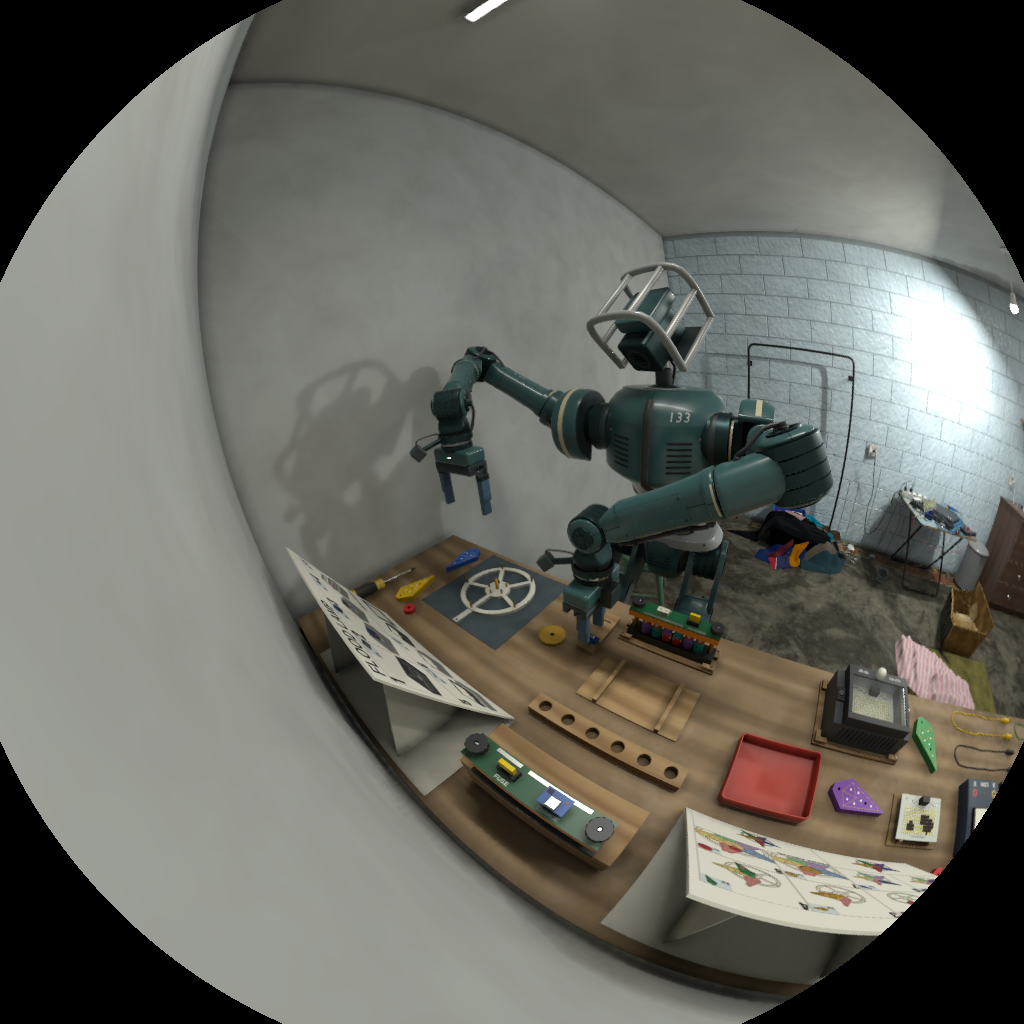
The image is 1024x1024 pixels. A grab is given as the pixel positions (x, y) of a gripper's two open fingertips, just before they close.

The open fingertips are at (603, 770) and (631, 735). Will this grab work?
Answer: Yes

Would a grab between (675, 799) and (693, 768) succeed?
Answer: No

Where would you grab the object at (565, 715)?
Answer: [[576, 756], [625, 730]]

